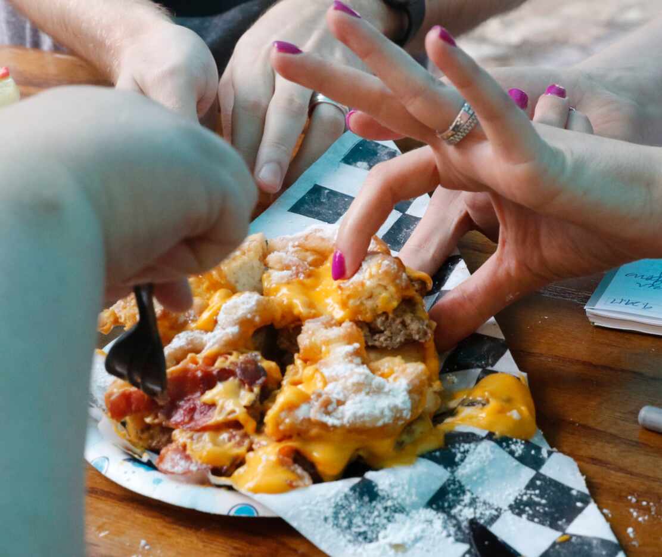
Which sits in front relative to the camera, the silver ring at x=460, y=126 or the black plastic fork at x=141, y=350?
the black plastic fork
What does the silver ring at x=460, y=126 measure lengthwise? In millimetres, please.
around 21 millimetres
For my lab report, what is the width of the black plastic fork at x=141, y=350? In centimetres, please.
around 2 centimetres
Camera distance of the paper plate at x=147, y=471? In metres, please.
around 0.53 metres
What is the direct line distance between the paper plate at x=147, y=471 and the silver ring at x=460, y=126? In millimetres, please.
around 224 millimetres
